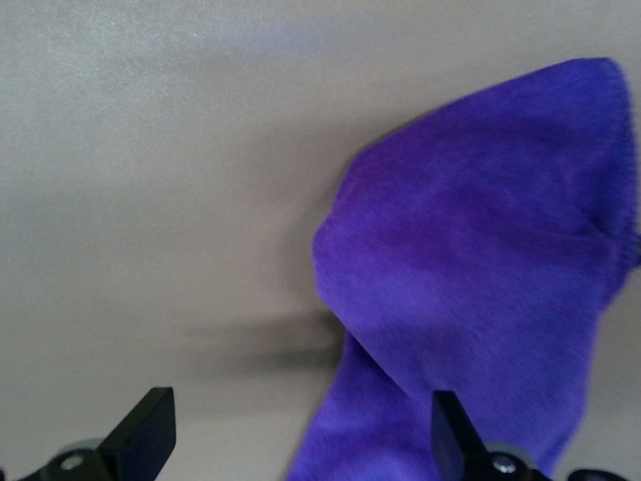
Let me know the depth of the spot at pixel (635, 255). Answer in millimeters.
177 mm.
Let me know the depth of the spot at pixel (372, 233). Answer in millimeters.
152 mm.
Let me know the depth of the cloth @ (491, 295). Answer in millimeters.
149 mm.
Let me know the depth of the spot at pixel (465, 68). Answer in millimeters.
162 mm.
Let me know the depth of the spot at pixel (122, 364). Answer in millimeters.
203 mm.
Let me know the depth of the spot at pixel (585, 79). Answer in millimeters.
153 mm.
